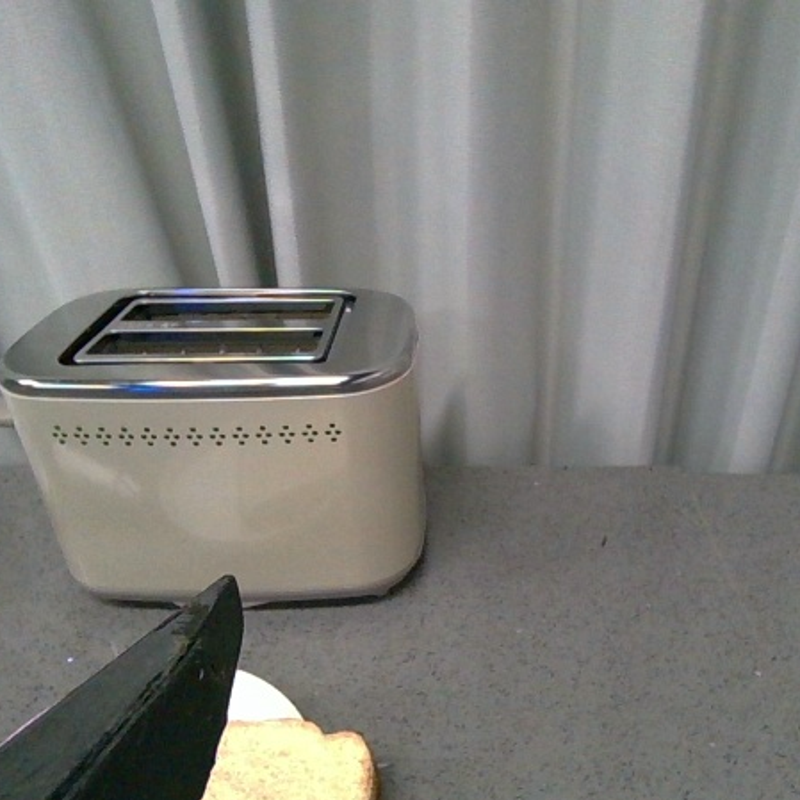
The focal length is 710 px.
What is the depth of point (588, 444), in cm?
67.4
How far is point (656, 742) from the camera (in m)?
0.40
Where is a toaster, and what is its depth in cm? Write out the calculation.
Location: (212, 432)
Edge pixels: (28, 452), (419, 440)
Apparent size = sqrt((419 - 28)**2 + (452 - 440)**2) = 391 px
True size ~ 23.7 cm
Depth = focal length * true size / apparent size = 710 * 23.7 / 391 = 43.0 cm
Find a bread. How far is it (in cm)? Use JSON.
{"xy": [291, 788], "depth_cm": 34.8}
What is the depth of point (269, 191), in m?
0.55
